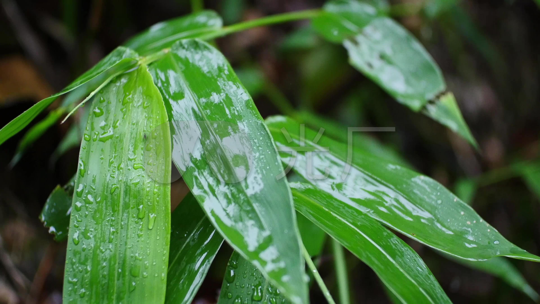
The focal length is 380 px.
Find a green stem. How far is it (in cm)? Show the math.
Pixel: (243, 27)
Opposite edges: (139, 61), (320, 10)
Size in the image = sqrt((320 - 139)^2 + (61 - 10)^2) = 188 px
Actual size: about 8.5 cm
Distance from the camera = focal length * actual size / size in the image = 380 * 8.5 / 188 = 17.2 cm
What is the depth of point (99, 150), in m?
0.113
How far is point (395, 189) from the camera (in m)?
0.133
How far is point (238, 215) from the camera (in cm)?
9.8
